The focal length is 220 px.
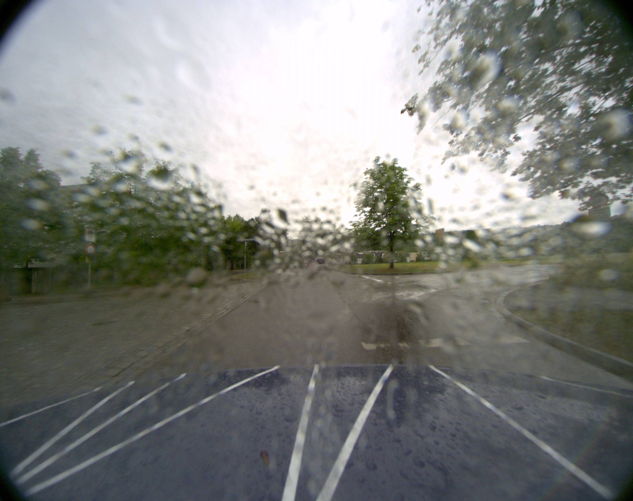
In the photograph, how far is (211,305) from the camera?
7.71 m

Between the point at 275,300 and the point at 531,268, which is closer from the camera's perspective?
the point at 275,300

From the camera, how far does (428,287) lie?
32.4 ft

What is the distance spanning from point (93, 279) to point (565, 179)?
72.0 ft

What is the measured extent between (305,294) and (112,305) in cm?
796

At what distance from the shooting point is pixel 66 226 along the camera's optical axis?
16.3 m

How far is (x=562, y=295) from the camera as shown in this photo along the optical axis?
7151 millimetres

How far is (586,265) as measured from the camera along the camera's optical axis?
9350 millimetres

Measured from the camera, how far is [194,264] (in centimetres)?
1840

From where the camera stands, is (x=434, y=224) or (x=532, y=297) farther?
(x=434, y=224)

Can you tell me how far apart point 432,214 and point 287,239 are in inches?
599

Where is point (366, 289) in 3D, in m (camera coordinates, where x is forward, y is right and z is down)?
(10.25, 2.23, 1.67)

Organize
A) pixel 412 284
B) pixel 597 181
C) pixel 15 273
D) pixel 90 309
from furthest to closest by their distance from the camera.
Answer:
pixel 15 273 → pixel 412 284 → pixel 90 309 → pixel 597 181

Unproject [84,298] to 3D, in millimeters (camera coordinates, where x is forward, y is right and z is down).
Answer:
(11375, -11957, 2323)

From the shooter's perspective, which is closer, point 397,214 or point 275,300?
point 275,300

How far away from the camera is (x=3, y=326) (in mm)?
5843

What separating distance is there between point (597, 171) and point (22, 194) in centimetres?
2549

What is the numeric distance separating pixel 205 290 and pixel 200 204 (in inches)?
473

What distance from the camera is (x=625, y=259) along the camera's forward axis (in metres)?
11.9

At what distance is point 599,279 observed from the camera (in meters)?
8.16

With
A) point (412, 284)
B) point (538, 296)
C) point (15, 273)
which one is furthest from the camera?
point (15, 273)

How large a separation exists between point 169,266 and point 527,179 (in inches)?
870

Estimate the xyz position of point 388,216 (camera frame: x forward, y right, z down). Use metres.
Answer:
(18.82, 5.97, -3.04)
